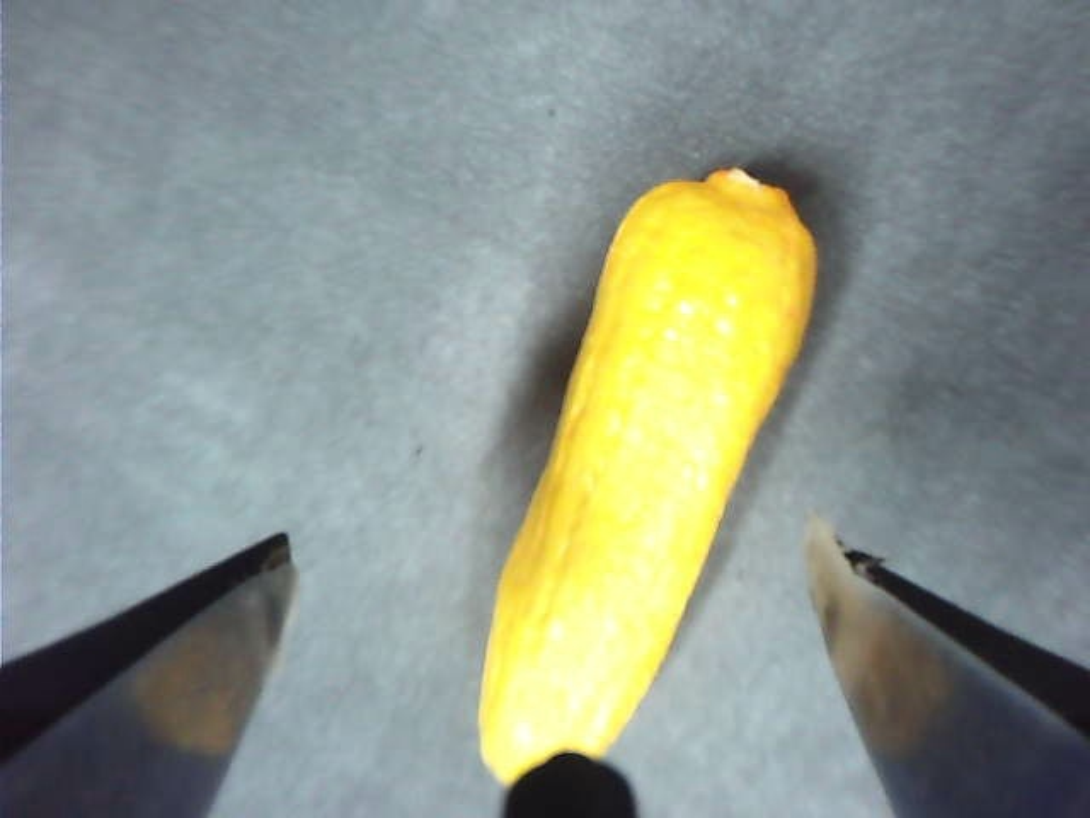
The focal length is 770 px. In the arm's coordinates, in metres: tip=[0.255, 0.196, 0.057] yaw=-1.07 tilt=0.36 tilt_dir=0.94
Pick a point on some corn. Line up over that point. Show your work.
Corn: pixel (656, 459)
Going straight down, the gripper lands at: (562, 547)
Error right in the image ≈ 0.016 m
Error up in the image ≈ 0.017 m
Image right, in the arm's axes = (cos(yaw), sin(yaw)) = (cos(-1.07), sin(-1.07)) = (0.480, -0.877)
Image up, in the arm's axes = (-sin(yaw), cos(yaw)) = (0.877, 0.480)
Move = error right × image right + error up × image up = 0.016 × (0.480, -0.877) + 0.017 × (0.877, 0.480) = (0.023, -0.006) m
Target = tip + move = (0.255, 0.196) + (0.023, -0.006) = (0.278, 0.190) m
Length of the move = √(0.023² + (-0.006)²) = 0.024 m
Lined up to begin with (within 0.02 m)? 0.024 ≥ 0.02, so no
